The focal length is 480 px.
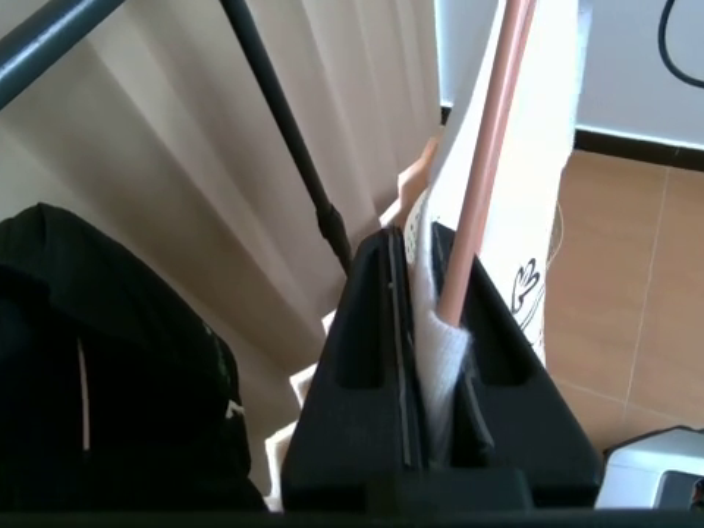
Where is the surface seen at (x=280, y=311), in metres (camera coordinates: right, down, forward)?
(-0.159, 0.107, 1.085)

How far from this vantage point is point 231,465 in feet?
1.30

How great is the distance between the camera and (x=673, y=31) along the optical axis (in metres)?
1.15

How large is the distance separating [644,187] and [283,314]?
1.16 metres

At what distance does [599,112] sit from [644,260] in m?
0.49

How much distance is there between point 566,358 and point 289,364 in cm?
72.5

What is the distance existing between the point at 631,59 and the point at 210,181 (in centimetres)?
119.3

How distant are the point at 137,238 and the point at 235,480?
0.42 meters

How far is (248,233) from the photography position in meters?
0.89

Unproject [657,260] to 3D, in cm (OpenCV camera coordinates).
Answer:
(86.3, -1.0, 129.1)

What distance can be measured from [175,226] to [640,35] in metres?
1.25

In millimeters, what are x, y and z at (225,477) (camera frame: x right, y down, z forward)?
(-99, 167, 376)

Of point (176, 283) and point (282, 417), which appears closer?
point (176, 283)

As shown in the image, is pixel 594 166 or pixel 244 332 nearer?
pixel 244 332

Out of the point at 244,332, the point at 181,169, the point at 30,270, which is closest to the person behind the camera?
the point at 30,270

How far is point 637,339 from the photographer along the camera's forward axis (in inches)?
47.16

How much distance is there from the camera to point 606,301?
4.180 feet

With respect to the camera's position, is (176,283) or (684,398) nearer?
(176,283)

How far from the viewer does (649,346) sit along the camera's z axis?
1.18m

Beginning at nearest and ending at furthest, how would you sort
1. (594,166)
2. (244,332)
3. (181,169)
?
1. (181,169)
2. (244,332)
3. (594,166)

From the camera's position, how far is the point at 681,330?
1174 millimetres

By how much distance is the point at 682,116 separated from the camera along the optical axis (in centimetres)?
130.9

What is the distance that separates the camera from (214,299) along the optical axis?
87.6cm
